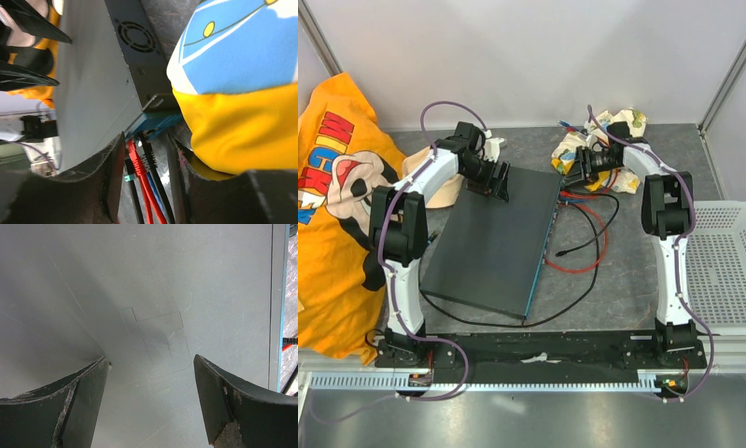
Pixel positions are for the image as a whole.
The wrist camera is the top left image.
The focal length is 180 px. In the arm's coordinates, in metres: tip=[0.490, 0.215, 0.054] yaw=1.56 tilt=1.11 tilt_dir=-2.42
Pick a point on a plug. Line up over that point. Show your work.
Plug: pixel (134, 156)
Spot straight below the gripper: (179, 130)
Offset right in the image ≈ -0.019 m
Offset up in the image ≈ -0.022 m
Image right, in the arm's axes = (cos(yaw), sin(yaw)) = (cos(1.56), sin(1.56)) = (0.011, 1.000)
Image up, in the arm's axes = (-sin(yaw), cos(yaw)) = (-1.000, 0.011)
Move = offset right × image right + offset up × image up = -0.019 × (0.011, 1.000) + (-0.022) × (-1.000, 0.011) = (0.022, -0.019) m
New position = tip + move = (0.490, 0.215) + (0.022, -0.019) = (0.512, 0.196) m
Distance to move = √(0.022² + (-0.019)²) = 0.029 m
Lined up already (within 0.02 m)? 0.029 ≥ 0.02, so no
